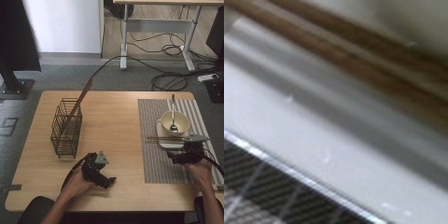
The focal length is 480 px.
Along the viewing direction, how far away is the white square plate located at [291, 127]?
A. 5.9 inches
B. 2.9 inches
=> A
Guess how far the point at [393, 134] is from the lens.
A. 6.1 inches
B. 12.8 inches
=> A
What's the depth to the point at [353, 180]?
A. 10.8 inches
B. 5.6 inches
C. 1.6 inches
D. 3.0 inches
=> B
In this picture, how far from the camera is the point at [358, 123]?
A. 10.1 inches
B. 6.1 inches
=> B
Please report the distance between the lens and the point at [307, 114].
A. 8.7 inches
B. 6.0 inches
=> B
